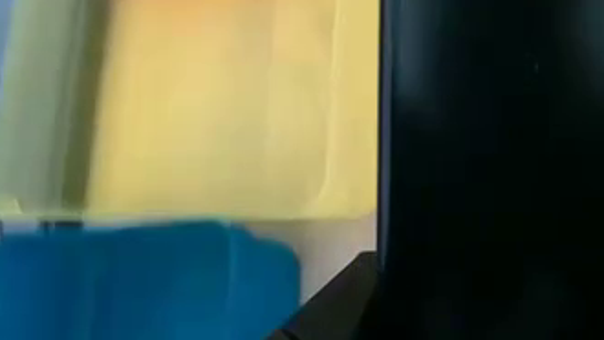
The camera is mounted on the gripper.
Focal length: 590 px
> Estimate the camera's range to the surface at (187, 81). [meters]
That's 0.422m.
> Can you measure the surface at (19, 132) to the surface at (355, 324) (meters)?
0.411m
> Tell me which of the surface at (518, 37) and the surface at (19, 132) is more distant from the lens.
It would be the surface at (19, 132).
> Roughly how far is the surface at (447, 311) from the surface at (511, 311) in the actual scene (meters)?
Straight line: 0.008m.
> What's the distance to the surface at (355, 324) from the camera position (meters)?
The camera is 0.076m from the surface at (355, 324).
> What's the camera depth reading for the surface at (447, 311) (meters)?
I'd say 0.075m.
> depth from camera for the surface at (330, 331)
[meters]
Roughly 0.074m.
